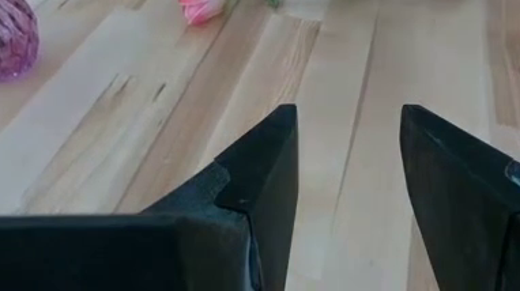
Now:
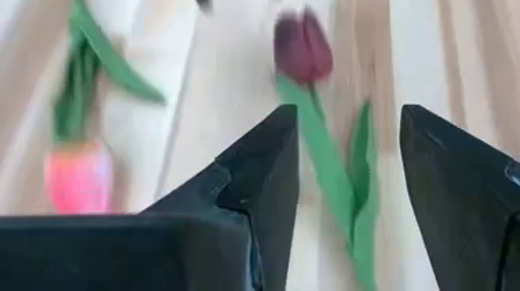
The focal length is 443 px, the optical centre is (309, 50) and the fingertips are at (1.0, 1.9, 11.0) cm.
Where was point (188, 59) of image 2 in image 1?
[368, 62]
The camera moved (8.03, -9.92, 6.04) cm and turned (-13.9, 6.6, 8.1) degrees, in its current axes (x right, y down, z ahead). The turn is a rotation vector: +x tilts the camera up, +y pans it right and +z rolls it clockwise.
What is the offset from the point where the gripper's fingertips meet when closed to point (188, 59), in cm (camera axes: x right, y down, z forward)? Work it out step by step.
Same point in image 1: (368, 62)
Lens distortion: small
With the camera's turn undone = (368, 62) rotated by (13.9, -6.6, -8.1) degrees = (311, -51)
Disparity in x = 311 - 188 = 123 px
Pixels from centre = 311 - 309 = 2 px
Depth = (focal length × move right - pixels from centre × move ahead) / disparity = (443 × 8.03 - 2 × 6.04) / 123 = (3557.29 - 12.08) / 123 = 3545.21 / 123 = 28.8 cm
Right of the camera = (x - centre x) × depth / focal length = (188 - 309) × 28.8 / 443 = -7.9 cm
Down from the camera = (y - centre y) × depth / focal length = (59 - 50) × 28.8 / 443 = 0.6 cm
From the fingertips = (right, down, depth) - fingertips = (-7.9, 0.6, 28.8) - (1.0, 1.9, 11.0) = (-8.9, -1.3, 17.8) cm
If I closed now, would that point be between the fingertips? no
